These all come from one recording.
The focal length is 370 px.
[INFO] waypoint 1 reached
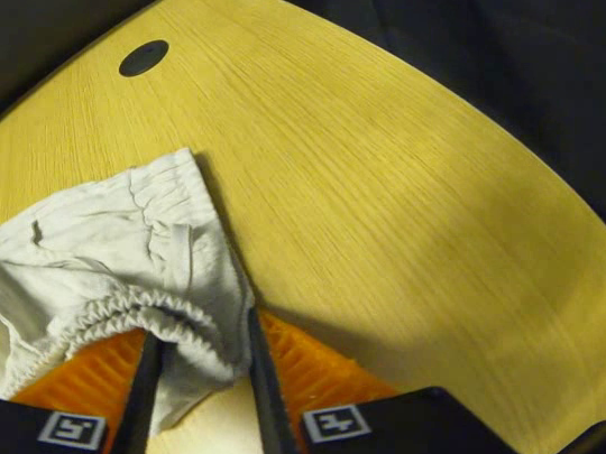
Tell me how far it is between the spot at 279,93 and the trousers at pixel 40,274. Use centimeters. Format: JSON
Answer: {"result_cm": 18.7}
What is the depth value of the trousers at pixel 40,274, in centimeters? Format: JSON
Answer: {"result_cm": 16.1}
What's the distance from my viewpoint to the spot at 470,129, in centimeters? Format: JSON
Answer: {"result_cm": 16.1}
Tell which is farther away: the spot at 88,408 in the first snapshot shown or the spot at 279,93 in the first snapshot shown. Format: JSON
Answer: {"result": "spot at 279,93 in the first snapshot shown"}
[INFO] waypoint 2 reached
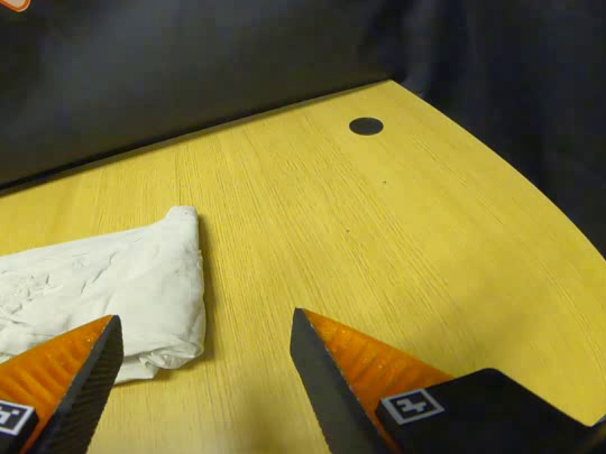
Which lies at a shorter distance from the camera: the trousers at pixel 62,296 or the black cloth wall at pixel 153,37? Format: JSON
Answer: {"result": "trousers"}
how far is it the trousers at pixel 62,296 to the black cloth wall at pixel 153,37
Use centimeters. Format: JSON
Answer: {"result_cm": 43.1}
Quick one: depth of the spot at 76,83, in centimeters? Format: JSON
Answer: {"result_cm": 42.4}
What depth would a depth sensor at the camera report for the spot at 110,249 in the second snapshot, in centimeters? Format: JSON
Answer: {"result_cm": 40.1}
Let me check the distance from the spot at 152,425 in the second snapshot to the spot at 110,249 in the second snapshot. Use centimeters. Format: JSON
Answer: {"result_cm": 25.4}
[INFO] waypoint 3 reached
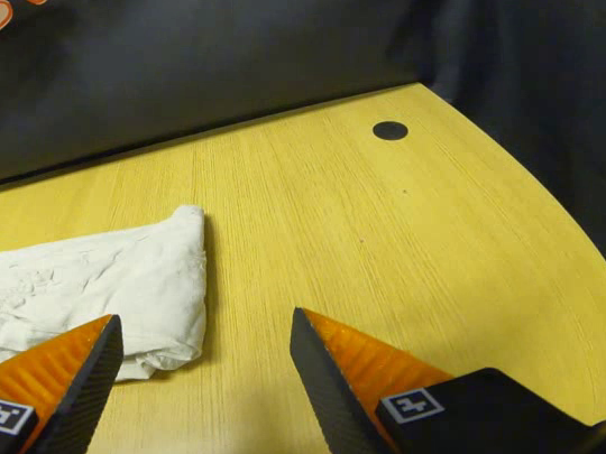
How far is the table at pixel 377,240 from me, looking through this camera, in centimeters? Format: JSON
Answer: {"result_cm": 39.4}
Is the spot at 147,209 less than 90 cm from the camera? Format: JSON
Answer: {"result": true}
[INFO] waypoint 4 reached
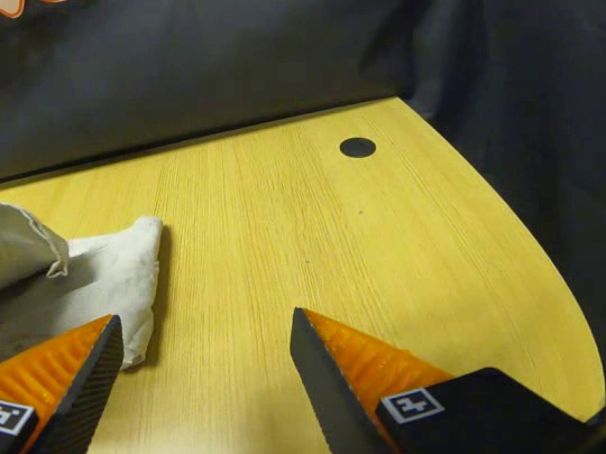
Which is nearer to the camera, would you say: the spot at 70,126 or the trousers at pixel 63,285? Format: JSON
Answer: {"result": "trousers at pixel 63,285"}
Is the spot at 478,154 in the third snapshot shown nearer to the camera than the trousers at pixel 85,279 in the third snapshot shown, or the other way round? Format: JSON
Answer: {"result": "trousers at pixel 85,279 in the third snapshot shown"}
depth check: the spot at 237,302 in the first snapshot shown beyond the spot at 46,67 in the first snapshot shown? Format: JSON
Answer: {"result": false}
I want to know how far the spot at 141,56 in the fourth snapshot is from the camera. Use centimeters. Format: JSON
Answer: {"result_cm": 43.9}
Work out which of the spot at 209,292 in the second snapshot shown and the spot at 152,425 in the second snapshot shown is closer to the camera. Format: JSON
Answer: {"result": "spot at 152,425 in the second snapshot shown"}
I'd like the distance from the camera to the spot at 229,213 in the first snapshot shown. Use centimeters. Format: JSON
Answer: {"result_cm": 17.8}
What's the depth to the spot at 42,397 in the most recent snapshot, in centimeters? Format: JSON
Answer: {"result_cm": 7.9}
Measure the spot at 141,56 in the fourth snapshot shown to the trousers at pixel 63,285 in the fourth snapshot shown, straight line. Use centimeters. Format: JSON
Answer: {"result_cm": 39.2}
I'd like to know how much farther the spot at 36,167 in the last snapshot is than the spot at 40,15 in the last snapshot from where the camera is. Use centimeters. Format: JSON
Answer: {"result_cm": 20.1}
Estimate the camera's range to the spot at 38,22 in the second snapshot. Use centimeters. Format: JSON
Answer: {"result_cm": 32.3}
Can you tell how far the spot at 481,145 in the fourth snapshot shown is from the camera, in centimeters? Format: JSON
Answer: {"result_cm": 71.2}
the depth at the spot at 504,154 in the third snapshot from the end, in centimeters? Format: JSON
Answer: {"result_cm": 75.3}
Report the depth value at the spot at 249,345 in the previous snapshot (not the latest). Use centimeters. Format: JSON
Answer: {"result_cm": 31.9}
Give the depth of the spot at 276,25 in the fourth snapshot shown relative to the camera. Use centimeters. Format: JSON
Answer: {"result_cm": 46.1}
